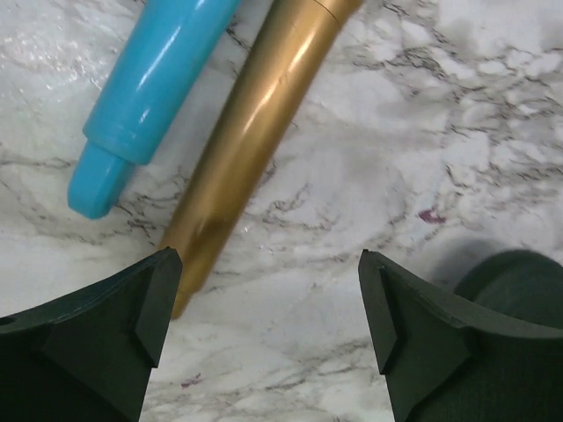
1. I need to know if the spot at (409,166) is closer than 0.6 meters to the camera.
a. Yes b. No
a
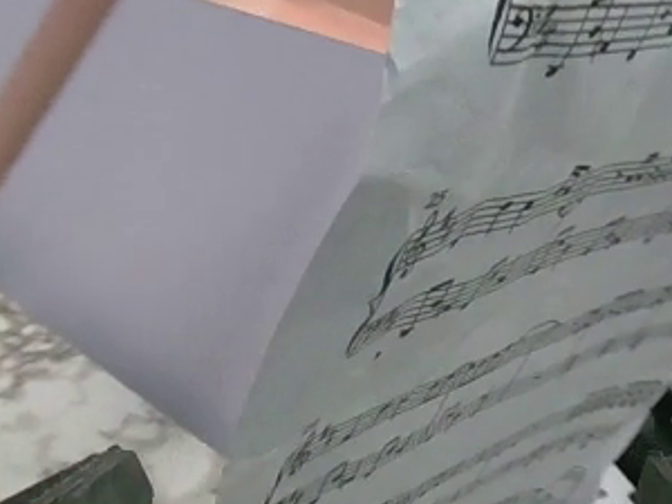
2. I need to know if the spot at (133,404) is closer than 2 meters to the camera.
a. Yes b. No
a
